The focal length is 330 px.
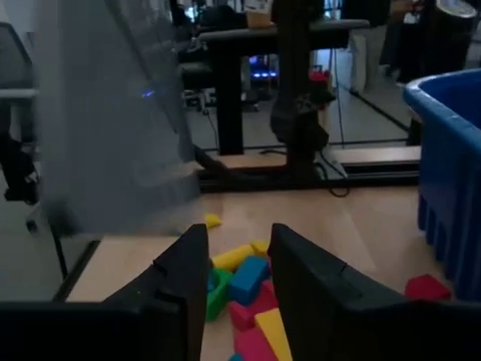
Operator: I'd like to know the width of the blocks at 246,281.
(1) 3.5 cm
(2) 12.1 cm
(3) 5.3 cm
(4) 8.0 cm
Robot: 1
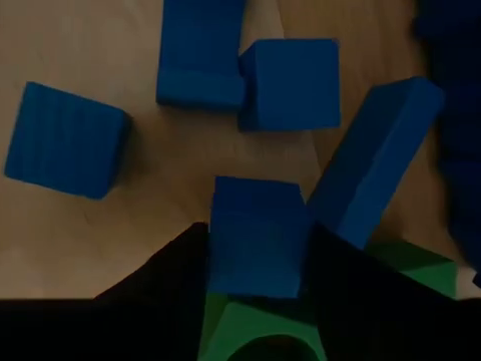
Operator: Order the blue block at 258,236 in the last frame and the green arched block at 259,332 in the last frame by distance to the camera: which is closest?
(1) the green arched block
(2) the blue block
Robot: 2
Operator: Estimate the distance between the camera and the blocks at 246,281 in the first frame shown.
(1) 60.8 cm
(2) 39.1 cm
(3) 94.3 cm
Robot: 2
